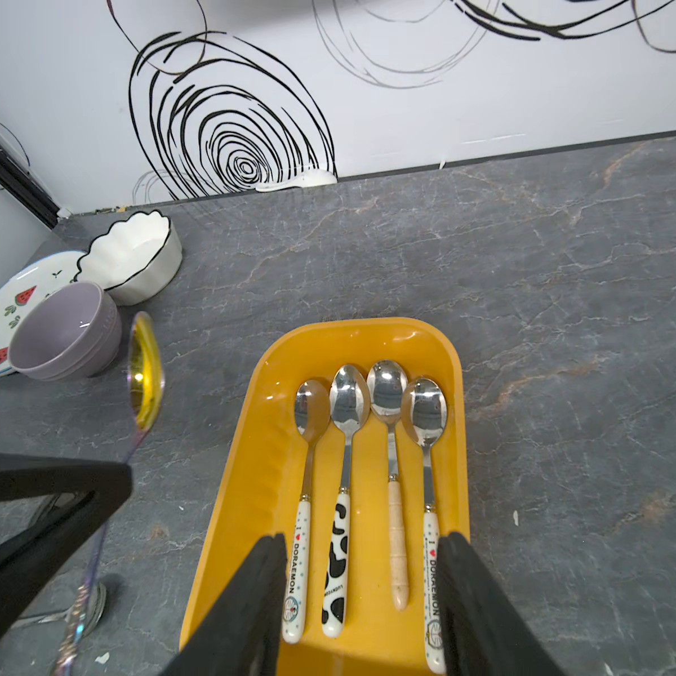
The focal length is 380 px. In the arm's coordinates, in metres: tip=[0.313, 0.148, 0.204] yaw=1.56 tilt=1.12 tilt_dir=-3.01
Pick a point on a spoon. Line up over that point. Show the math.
Spoon: pixel (350, 402)
Where the gripper would land: (446, 605)
Offset right in the image ~ -0.060 m
Offset up in the image ~ 0.131 m
Image right, in the arm's axes = (cos(yaw), sin(yaw)) = (cos(1.56), sin(1.56)) = (0.011, 1.000)
Image up, in the arm's axes = (-sin(yaw), cos(yaw)) = (-1.000, 0.011)
Move = offset right * image right + offset up * image up = -0.060 * (0.011, 1.000) + 0.131 * (-1.000, 0.011) = (-0.132, -0.059) m
New position = tip + move = (0.313, 0.148) + (-0.132, -0.059) = (0.181, 0.089) m
Length of the move = sqrt((-0.132)**2 + (-0.059)**2) = 0.145 m
Lined up before moving (within 0.02 m)? 0.145 >= 0.02, so no
